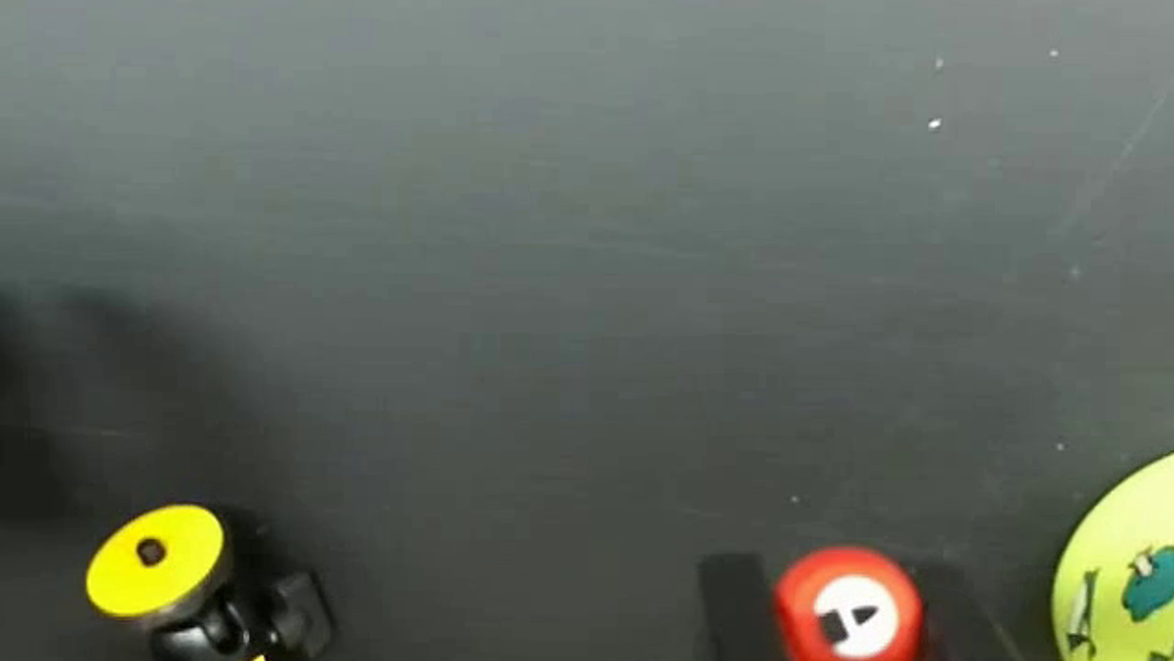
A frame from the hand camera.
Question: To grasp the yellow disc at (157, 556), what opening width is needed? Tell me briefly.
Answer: Close to 0.03 metres.

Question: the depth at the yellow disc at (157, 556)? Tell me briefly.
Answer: Depth: 0.32 metres.

